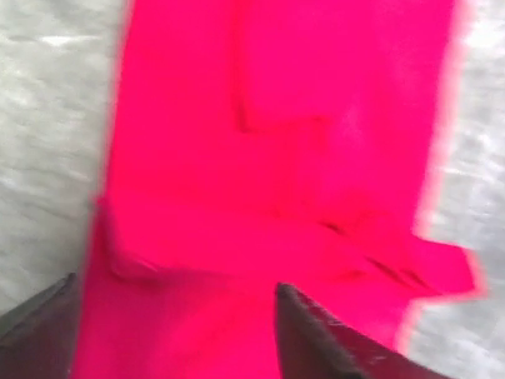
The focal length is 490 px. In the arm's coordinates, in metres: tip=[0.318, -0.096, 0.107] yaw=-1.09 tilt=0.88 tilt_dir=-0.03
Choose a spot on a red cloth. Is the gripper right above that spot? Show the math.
Red cloth: at (285, 54)
Where the gripper would land: (82, 245)
Offset right in the picture ≈ 0.103 m
Offset up in the picture ≈ 0.095 m
Picture right, in the arm's axes = (cos(yaw), sin(yaw)) = (cos(-1.09), sin(-1.09)) = (0.462, -0.887)
Picture up, in the arm's axes = (-sin(yaw), cos(yaw)) = (0.887, 0.462)
Move = offset right * picture right + offset up * picture up = 0.103 * (0.462, -0.887) + 0.095 * (0.887, 0.462) = (0.132, -0.047) m
Goal = tip + move = (0.318, -0.096) + (0.132, -0.047) = (0.450, -0.143) m
Length of the move = sqrt(0.132^2 + (-0.047)^2) = 0.140 m
Lined up (within 0.02 m)? 0.140 >= 0.02, so no
